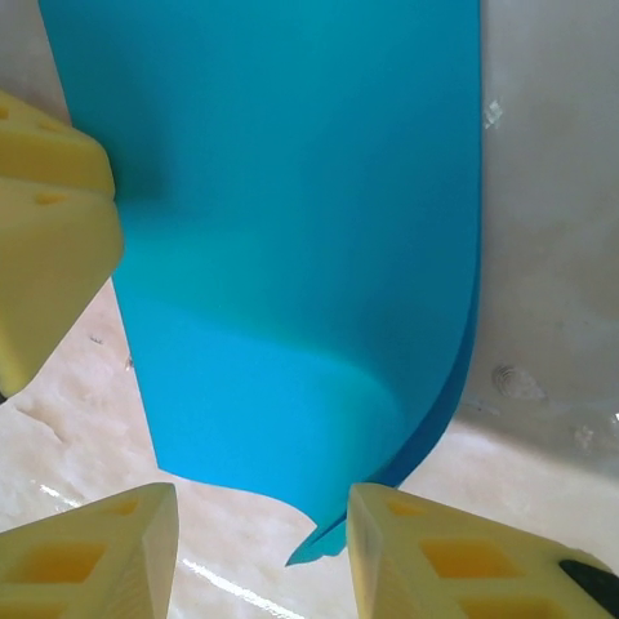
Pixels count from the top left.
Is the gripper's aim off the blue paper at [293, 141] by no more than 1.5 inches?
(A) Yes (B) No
B
